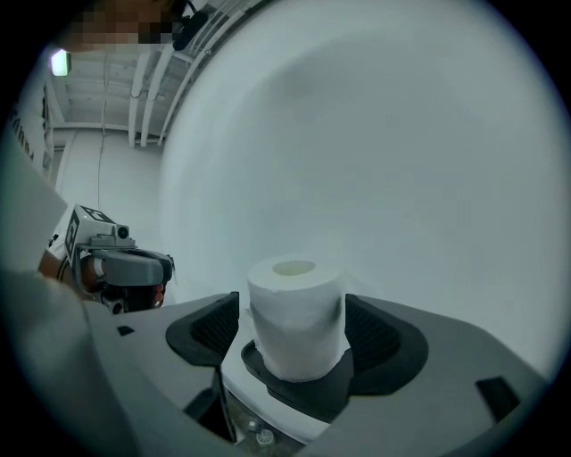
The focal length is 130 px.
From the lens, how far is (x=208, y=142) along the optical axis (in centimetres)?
33.7

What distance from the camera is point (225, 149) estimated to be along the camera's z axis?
27.6 cm

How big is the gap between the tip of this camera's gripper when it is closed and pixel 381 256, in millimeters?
107

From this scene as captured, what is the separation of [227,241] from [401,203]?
303 millimetres

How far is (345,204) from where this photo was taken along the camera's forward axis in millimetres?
139

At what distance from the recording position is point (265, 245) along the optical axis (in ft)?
0.694

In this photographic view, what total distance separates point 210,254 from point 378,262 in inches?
14.91

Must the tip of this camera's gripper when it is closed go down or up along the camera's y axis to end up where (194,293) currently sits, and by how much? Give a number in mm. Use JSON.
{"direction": "down", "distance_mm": 239}

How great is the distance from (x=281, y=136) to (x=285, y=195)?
0.095m

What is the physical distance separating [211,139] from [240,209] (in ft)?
0.881

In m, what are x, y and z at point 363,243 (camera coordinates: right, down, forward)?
(0.081, 0.017, 0.130)

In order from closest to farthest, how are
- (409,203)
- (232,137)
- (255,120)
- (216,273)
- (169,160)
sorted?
1. (409,203)
2. (255,120)
3. (232,137)
4. (216,273)
5. (169,160)

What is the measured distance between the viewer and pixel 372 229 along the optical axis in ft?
0.407

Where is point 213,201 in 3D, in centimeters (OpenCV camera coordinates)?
(-18.3, -6.5, 31.0)

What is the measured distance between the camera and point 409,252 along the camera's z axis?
10.3 centimetres

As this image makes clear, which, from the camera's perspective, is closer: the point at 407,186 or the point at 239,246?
the point at 407,186

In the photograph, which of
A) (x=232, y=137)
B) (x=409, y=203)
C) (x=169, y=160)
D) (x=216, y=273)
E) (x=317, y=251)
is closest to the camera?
(x=409, y=203)

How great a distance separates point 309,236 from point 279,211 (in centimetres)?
5.7

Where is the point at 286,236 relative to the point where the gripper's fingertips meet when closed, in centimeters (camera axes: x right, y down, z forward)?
(0.7, -4.1, 8.0)

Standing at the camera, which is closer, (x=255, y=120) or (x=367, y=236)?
(x=367, y=236)

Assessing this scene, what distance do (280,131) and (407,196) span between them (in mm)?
191

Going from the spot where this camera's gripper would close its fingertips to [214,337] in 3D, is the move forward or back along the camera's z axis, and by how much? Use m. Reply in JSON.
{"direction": "back", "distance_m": 0.057}

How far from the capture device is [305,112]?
157mm

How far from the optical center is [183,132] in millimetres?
570

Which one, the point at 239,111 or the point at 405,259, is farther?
the point at 239,111

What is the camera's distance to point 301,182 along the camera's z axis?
169mm

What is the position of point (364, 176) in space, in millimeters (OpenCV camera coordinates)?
(82, -54, 125)
